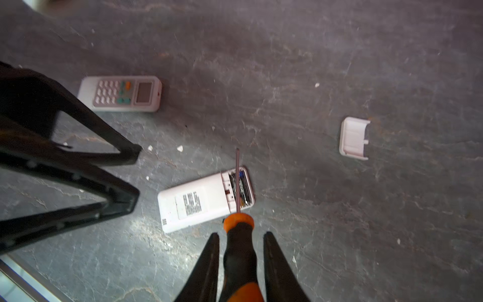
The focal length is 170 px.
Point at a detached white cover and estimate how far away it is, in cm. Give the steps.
Position in the image: (353, 130)
Edges: (353, 157), (356, 118)
Span in pixels = √((356 - 353)² + (157 - 118)²) = 39 px
Real span ≈ 5.7 cm
Distance = focal length × real span / span in pixels = 170 × 5.7 / 39 = 24.8 cm
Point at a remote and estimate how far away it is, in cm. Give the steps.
Position in the image: (124, 93)
Edges: (78, 93), (161, 93)
Span in pixels = 161 - 78 = 83 px
Real span ≈ 14.0 cm
Distance = focal length × real span / span in pixels = 170 × 14.0 / 83 = 28.7 cm
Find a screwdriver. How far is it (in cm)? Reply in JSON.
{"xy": [240, 282], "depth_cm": 6.3}
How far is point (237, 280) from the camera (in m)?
0.063
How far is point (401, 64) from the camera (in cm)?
28.1
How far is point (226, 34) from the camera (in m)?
0.312
